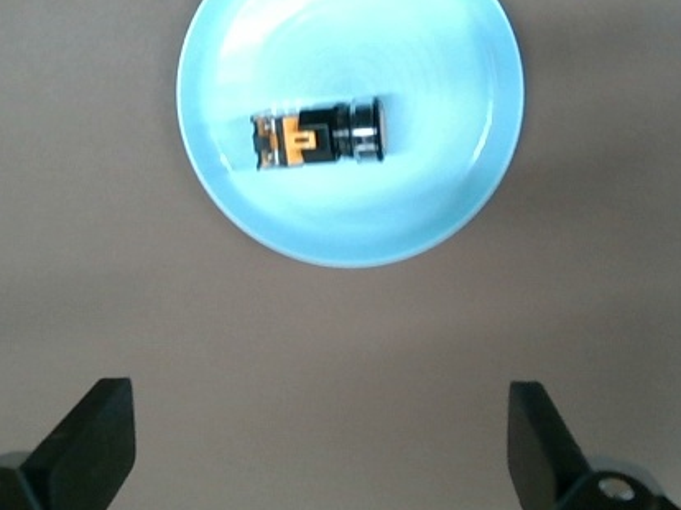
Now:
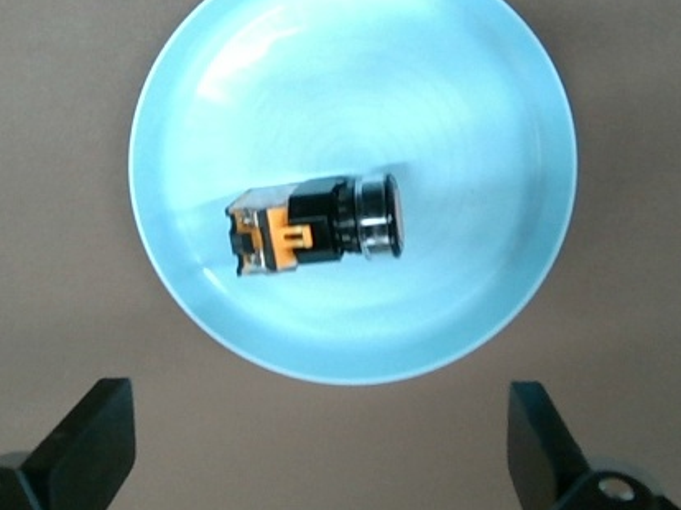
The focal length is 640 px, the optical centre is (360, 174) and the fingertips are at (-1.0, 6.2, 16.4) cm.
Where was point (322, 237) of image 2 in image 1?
[323, 141]
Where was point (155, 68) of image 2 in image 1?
[201, 8]
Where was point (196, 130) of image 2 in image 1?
[229, 60]
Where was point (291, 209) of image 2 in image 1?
[301, 119]
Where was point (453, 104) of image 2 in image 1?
[431, 51]
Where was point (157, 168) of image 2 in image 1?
[197, 88]
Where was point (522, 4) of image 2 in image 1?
out of view
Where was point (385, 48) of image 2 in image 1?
[381, 3]
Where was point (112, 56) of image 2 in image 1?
out of view
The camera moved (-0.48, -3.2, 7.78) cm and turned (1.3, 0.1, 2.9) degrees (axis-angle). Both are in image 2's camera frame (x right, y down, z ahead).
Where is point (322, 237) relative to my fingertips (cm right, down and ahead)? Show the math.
In image 1: (323, 141)
Lens distortion: small
Corrected for the turn = (323, 141) rotated by (-1.3, -0.1, -2.9) degrees = (321, 157)
Parallax in y = 157 - 237 = -80 px
Pixels from centre = 157 - 174 = -17 px
Depth = (focal length * move down - pixels from centre * move ahead) / parallax = (640 * (-3.2) - (-17) * 7.78) / (-80) = (-2048 - (-132.26)) / (-80) = -1915.74 / (-80) = 23.9 cm
Right of the camera = (x - centre x) * depth / focal length = (322 - 360) * 23.9 / 640 = -1.4 cm
Down from the camera = (y - centre y) * depth / focal length = (237 - 174) * 23.9 / 640 = 2.4 cm
Offset = (right, down, depth) - fingertips = (-1.4, 2.4, 23.9) - (-1.0, 6.2, 16.4) = (-0.4, -3.8, 7.5) cm
Is that point where the fingertips would close? no
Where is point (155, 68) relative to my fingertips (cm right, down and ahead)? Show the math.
In image 1: (201, 8)
Lens distortion: small
Corrected for the turn = (201, 8) rotated by (-1.3, -0.1, -2.9) degrees = (193, 32)
Parallax in x = 193 - 155 = 38 px
Pixels from centre = 193 - 360 = -167 px
Depth = (focal length * move right - pixels from centre * move ahead) / parallax = (640 * (-0.48) - (-167) * 7.78) / 38 = (-307.2 - (-1299.26)) / 38 = 992.06 / 38 = 26.1 cm
Right of the camera = (x - centre x) * depth / focal length = (155 - 360) * 26.1 / 640 = -8.4 cm
Down from the camera = (y - centre y) * depth / focal length = (68 - 174) * 26.1 / 640 = -4.3 cm
Offset = (right, down, depth) - fingertips = (-8.4, -4.3, 26.1) - (-1.0, 6.2, 16.4) = (-7.4, -10.5, 9.7) cm
Is that point where the fingertips would close? no
